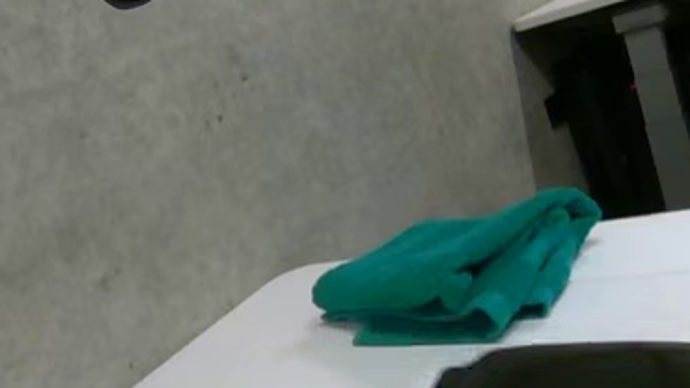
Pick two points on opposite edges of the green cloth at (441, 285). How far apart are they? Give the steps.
Actual size ≈ 24.6 cm
Edges: (324, 316), (578, 250)
Size in the image = sqrt((578 - 324)^2 + (316 - 250)^2) = 262 px
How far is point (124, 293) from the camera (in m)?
0.737
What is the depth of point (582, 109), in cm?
192.4
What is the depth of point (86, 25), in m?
0.752
